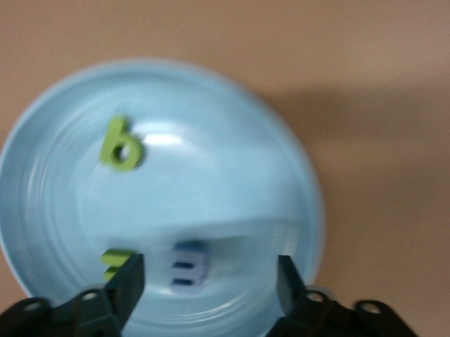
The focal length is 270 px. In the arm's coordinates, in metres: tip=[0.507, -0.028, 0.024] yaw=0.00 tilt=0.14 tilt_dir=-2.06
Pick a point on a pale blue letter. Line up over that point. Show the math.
Pale blue letter: at (186, 264)
Where the gripper would land: (214, 253)
Error right in the picture: about -0.020 m
Error up in the picture: about -0.008 m
Picture right, in the arm's axes = (cos(yaw), sin(yaw)) = (cos(0.00), sin(0.00)) = (1.000, 0.000)
Picture up, in the arm's axes = (-sin(yaw), cos(yaw)) = (0.000, 1.000)
Move = error right * picture right + error up * picture up = -0.020 * (1.000, 0.000) + (-0.008) * (0.000, 1.000) = (-0.020, -0.008) m
Target = tip + move = (0.507, -0.028) + (-0.020, -0.008) = (0.487, -0.036) m
Length of the move = sqrt((-0.020)^2 + (-0.008)^2) = 0.022 m
Lined up already (within 0.02 m)? 0.022 >= 0.02, so no
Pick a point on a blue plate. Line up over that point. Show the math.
Blue plate: at (281, 162)
Where the gripper would land: (214, 253)
Error right in the picture: about 0.042 m
Error up in the picture: about 0.066 m
Picture right, in the arm's axes = (cos(yaw), sin(yaw)) = (cos(0.00), sin(0.00)) = (1.000, 0.000)
Picture up, in the arm's axes = (-sin(yaw), cos(yaw)) = (0.000, 1.000)
Move = error right * picture right + error up * picture up = 0.042 * (1.000, 0.000) + 0.066 * (0.000, 1.000) = (0.042, 0.066) m
Target = tip + move = (0.507, -0.028) + (0.042, 0.066) = (0.549, 0.038) m
Length of the move = sqrt(0.042^2 + 0.066^2) = 0.078 m
Lined up already (within 0.02 m)? 0.078 >= 0.02, so no
